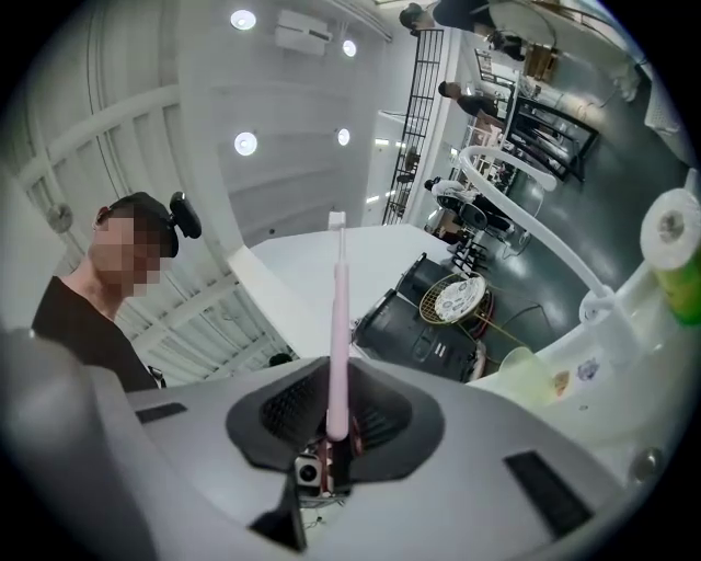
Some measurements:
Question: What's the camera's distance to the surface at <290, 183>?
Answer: 5.23 m

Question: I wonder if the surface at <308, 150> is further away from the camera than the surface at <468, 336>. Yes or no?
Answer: Yes

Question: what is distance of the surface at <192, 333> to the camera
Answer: 1.78 m

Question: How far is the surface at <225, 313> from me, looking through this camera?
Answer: 2.15 m

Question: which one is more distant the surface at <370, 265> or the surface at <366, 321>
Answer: The surface at <370, 265>

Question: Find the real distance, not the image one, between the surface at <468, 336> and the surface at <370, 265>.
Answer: 1.85 m

